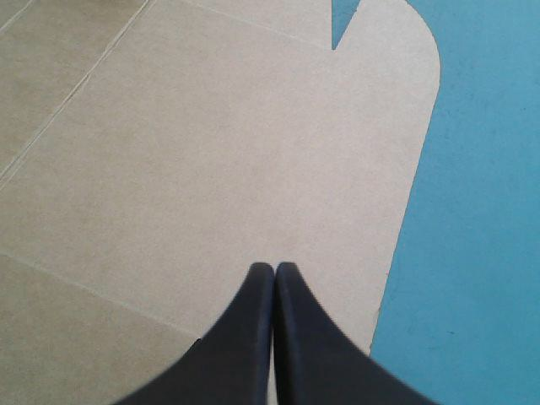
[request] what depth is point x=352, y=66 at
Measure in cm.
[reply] 38.4 centimetres
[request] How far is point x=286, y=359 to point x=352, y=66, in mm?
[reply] 345 millimetres
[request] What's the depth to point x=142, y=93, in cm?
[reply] 34.7 centimetres
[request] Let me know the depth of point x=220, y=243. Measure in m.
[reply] 0.291 metres
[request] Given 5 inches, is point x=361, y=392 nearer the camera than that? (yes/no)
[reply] yes
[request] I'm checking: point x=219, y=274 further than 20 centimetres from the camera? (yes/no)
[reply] yes
